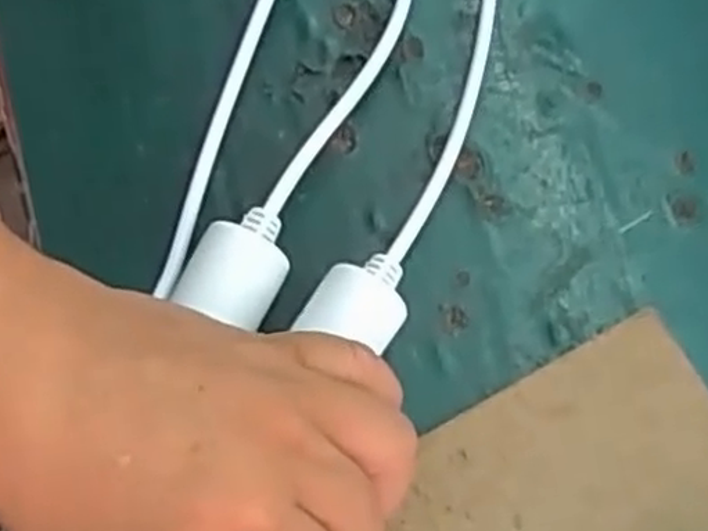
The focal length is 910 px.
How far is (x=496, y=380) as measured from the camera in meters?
0.294

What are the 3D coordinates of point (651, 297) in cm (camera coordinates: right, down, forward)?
(9.8, 1.1, 30.3)

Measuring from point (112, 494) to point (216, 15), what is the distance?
0.611 feet

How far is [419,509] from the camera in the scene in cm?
27.3

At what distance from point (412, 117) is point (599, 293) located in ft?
0.287

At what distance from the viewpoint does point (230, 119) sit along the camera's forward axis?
1.045 feet

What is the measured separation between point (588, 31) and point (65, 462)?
235mm

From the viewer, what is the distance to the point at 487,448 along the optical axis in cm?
28.1

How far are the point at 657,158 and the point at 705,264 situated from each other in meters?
0.041

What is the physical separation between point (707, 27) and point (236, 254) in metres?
0.193

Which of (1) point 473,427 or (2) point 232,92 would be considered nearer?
(1) point 473,427

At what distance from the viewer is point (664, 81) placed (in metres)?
0.334

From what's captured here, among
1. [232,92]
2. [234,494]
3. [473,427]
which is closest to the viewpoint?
[234,494]

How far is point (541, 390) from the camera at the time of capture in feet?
0.943

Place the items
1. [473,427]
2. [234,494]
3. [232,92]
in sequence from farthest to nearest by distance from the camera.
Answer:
[232,92]
[473,427]
[234,494]

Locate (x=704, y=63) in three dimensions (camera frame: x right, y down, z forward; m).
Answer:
(0.124, -0.070, 0.339)

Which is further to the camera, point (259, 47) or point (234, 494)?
point (259, 47)

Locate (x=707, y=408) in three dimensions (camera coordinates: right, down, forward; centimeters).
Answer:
(11.2, 4.6, 28.7)

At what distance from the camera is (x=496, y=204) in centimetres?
31.3

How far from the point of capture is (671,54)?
1.109 feet

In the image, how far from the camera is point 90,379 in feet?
0.687

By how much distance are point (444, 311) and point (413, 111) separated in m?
0.072
